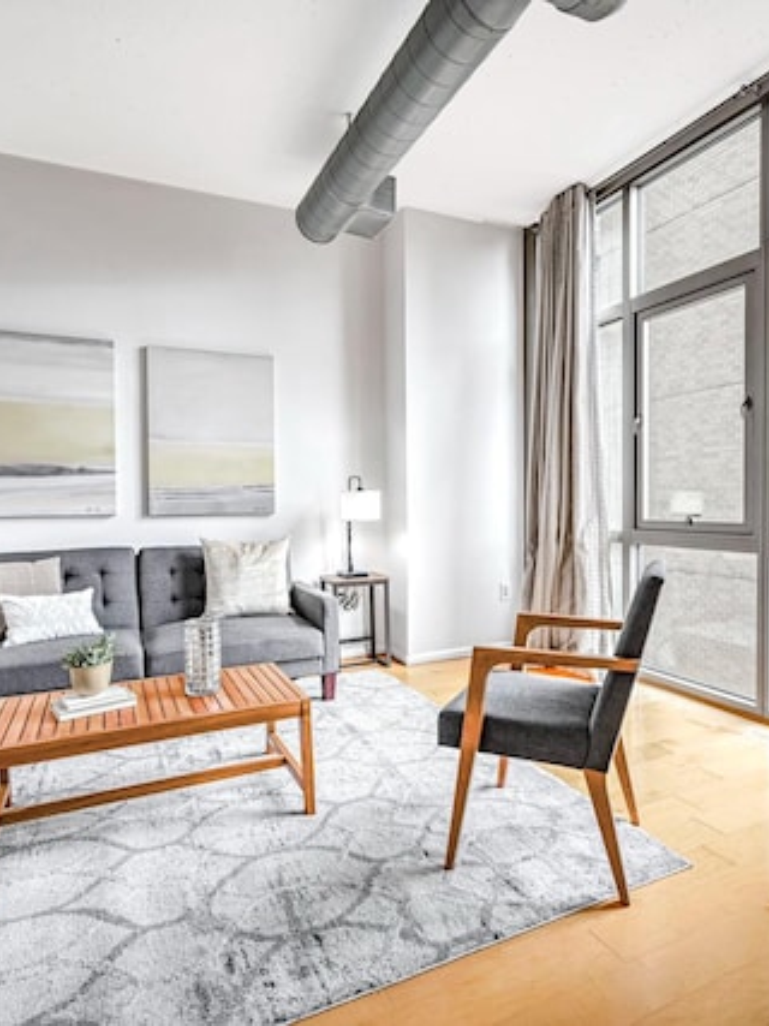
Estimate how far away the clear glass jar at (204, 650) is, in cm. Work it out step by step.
Edge pixels: (202, 616), (203, 697)
True size ≈ 28.5 cm
Size in pixels = √((203 − 202)² + (697 − 616)²) = 81 px
Focal length ≈ 630 px
Depth = focal length × true size / size in pixels = 630 × 28.5 / 81 = 221.7 cm
